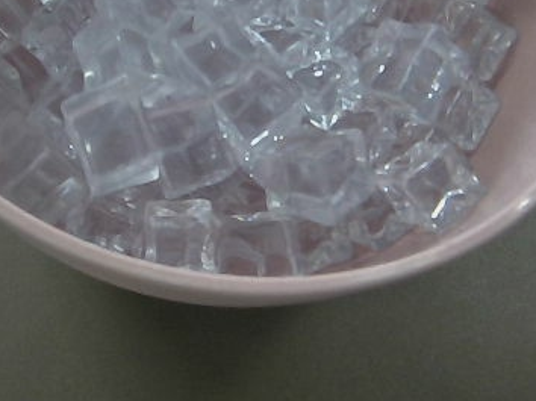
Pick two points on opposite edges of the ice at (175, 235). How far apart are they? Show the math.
Actual size: about 1.9 cm
Endpoints: (144, 235), (215, 235)
Apparent size = 215 - 144 = 71 px
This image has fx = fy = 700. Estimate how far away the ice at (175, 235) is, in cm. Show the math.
Distance from the camera = focal length * actual size / apparent size = 700 * 1.9 / 71 = 18.7 cm
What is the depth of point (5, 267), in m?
0.24
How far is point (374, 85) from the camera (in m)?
0.22
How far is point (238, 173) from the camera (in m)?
0.20
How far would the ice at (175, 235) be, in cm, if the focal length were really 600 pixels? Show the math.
Distance from the camera = focal length * actual size / apparent size = 600 * 1.9 / 71 = 16.1 cm
